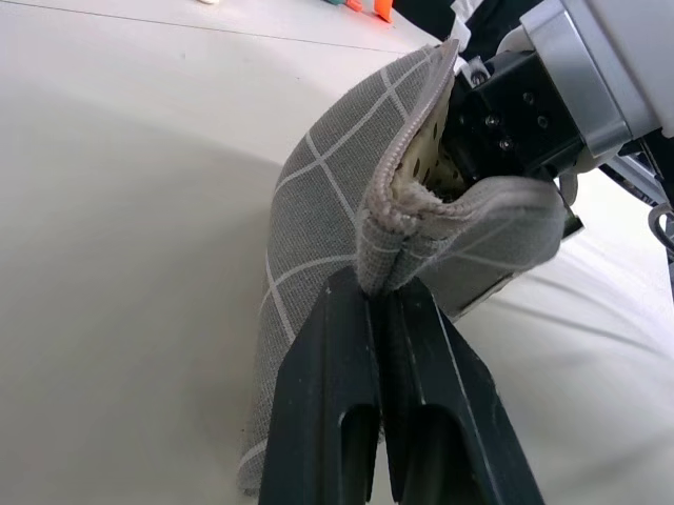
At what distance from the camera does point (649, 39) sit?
93mm

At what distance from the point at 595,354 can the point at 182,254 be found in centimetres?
22.8

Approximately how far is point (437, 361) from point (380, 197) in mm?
26

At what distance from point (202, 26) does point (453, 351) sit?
31.4 centimetres

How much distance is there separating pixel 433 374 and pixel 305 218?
0.248 ft

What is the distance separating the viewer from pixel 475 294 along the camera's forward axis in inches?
5.33

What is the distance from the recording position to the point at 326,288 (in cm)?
7.7

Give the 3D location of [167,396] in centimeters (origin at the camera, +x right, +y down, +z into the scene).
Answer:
(-4.4, 3.7, 10.9)

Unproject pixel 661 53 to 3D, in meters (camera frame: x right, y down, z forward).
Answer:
(0.074, -0.046, 0.093)

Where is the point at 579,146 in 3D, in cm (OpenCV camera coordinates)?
(7.7, -3.4, 12.9)

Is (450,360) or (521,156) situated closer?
(450,360)

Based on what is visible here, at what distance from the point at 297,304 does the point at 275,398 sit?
51 millimetres

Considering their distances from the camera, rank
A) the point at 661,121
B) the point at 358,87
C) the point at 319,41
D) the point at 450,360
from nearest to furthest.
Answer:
1. the point at 450,360
2. the point at 661,121
3. the point at 358,87
4. the point at 319,41

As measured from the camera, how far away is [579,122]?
0.352 ft

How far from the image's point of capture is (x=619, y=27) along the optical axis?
9.6 cm

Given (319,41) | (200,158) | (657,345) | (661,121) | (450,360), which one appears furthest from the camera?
(319,41)

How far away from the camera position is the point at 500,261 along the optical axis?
12.0 centimetres

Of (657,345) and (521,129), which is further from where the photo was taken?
(657,345)

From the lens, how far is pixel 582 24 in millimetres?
101

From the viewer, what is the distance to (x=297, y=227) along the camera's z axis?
0.416 feet

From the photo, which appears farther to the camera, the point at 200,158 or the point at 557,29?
the point at 200,158

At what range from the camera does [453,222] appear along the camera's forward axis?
65 mm

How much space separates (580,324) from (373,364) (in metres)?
0.235
